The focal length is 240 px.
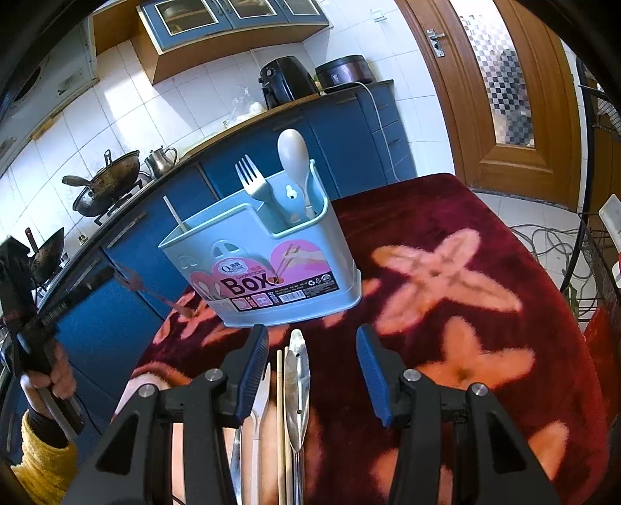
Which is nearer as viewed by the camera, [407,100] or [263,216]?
[263,216]

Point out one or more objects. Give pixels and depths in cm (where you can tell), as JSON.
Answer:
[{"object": "fork handle", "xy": [258, 412], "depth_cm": 17.3}, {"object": "chopstick", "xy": [175, 214]}, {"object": "red flowered tablecloth", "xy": [446, 272], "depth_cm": 21.4}, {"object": "light blue utensil box", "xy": [272, 268], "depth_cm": 21.6}, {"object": "wooden door", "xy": [497, 78]}, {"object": "small metal fork", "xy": [134, 281]}]

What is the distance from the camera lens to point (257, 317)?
10.64 inches

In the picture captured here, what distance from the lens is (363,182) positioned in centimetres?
109.6

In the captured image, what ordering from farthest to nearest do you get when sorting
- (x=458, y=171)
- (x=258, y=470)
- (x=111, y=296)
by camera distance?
(x=458, y=171), (x=111, y=296), (x=258, y=470)

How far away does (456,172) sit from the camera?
3.955 ft

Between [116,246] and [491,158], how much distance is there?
1756mm

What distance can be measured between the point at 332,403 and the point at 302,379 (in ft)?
0.11

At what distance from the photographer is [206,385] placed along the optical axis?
2.66 inches

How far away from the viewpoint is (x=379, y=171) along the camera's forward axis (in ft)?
3.81

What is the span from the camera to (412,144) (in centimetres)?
129.5

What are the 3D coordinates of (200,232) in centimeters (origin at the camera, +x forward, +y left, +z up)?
(20.0, 10.2, 3.4)

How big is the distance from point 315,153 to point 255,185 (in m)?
0.75

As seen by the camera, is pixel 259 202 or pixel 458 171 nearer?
pixel 259 202

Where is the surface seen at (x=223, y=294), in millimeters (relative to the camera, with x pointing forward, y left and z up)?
(253, 99, -27)

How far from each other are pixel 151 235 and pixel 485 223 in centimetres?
75.5

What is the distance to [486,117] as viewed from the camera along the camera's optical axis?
0.82m

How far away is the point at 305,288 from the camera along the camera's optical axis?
0.23 m
